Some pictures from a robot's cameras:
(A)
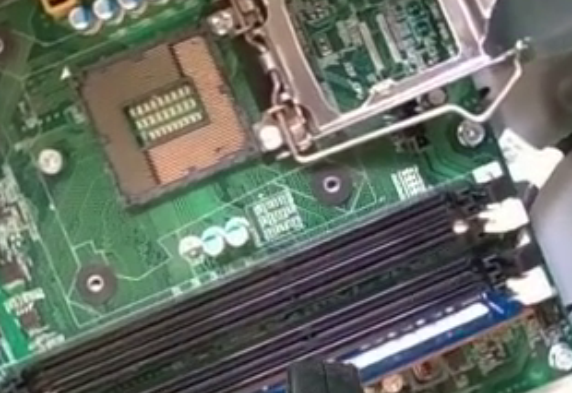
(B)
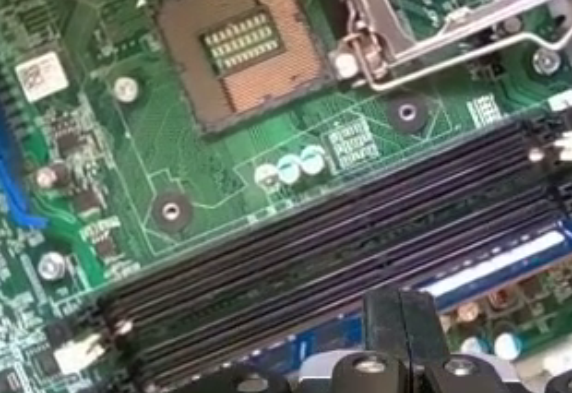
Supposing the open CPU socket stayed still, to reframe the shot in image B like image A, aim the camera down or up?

up

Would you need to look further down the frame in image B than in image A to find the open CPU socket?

no

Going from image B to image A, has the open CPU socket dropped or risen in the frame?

dropped

